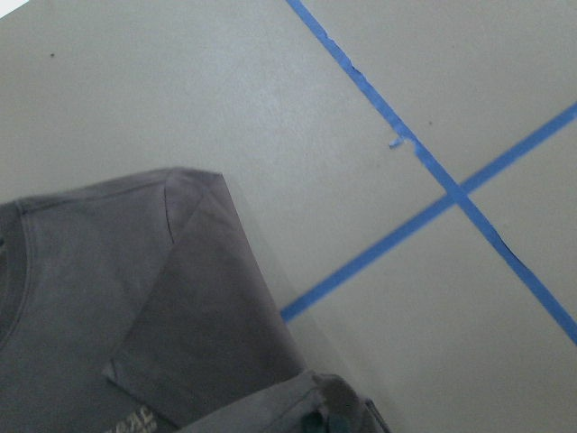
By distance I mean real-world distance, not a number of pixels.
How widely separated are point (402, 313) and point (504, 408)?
0.086 metres

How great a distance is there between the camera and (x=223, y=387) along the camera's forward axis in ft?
0.948

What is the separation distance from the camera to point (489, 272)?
29.5cm

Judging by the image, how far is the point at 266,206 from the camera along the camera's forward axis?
32.8 cm

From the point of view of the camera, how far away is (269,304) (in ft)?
0.975

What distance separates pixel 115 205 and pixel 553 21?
0.395m

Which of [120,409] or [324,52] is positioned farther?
[324,52]

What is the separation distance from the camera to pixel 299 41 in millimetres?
370

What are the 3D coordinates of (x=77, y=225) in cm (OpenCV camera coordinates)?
(-17.3, 0.9, 34.0)

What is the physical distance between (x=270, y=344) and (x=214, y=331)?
4.2 centimetres

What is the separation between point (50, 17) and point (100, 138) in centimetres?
15.5

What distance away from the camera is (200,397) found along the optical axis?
0.951 feet

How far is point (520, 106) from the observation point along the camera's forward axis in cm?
32.8

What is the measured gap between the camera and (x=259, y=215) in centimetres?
32.7

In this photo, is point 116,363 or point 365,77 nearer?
point 116,363

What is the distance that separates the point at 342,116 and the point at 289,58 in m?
0.075

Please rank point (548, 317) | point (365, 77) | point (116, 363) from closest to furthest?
1. point (548, 317)
2. point (116, 363)
3. point (365, 77)

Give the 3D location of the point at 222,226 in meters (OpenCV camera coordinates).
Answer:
(-0.052, 0.009, 0.321)

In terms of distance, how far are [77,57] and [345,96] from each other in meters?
0.256

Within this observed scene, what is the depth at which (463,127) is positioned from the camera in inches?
12.91

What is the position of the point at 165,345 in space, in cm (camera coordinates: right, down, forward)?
(-9.0, 9.4, 30.3)

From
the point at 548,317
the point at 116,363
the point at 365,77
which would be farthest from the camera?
the point at 365,77

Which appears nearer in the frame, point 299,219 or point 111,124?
point 299,219
